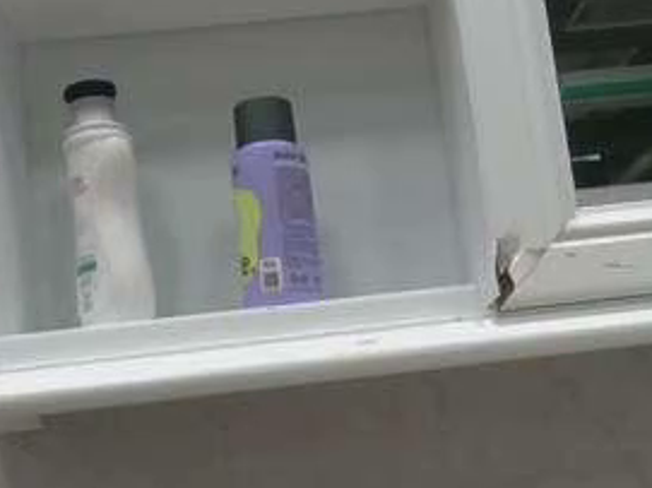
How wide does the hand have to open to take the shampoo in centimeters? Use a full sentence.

The true width of the shampoo is 4.1 cm.

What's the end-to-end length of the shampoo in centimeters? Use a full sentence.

The physical length of the shampoo comes to roughly 12.0 cm.

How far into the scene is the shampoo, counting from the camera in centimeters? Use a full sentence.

The camera depth at the shampoo is 51.4 cm.

